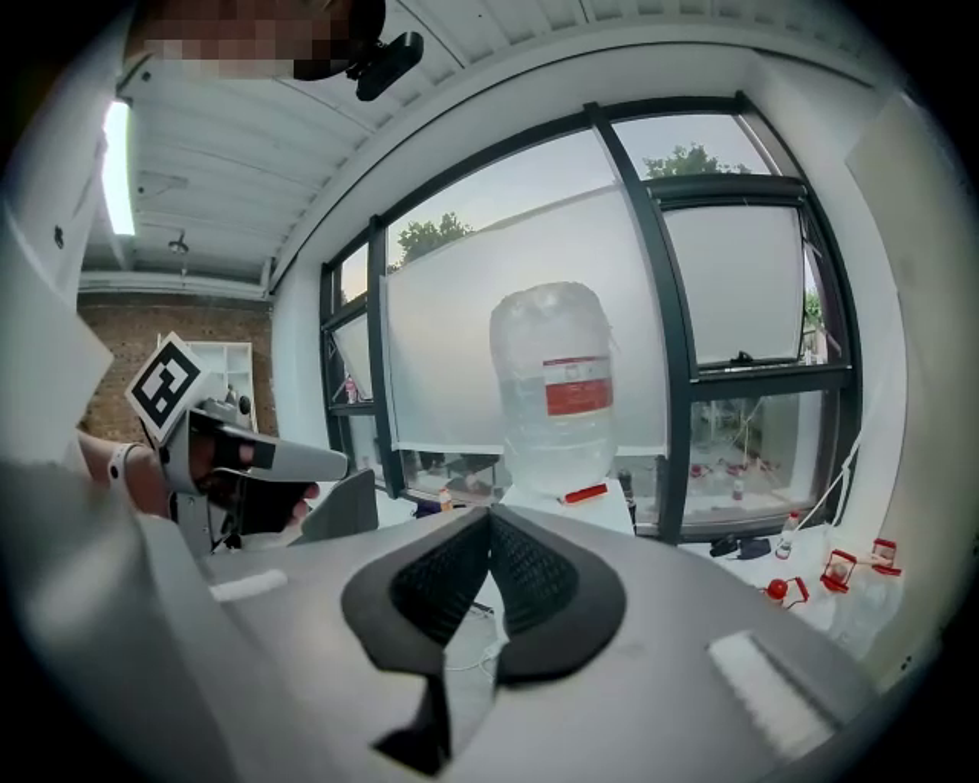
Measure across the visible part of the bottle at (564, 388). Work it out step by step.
Physical size ≈ 21.7 cm
Edge pixels: (501, 394), (612, 385)
Apparent size = √((612 - 501)² + (394 - 385)²) = 111 px
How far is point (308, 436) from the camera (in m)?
1.776
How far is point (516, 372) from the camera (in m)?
0.433
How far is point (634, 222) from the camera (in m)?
0.736
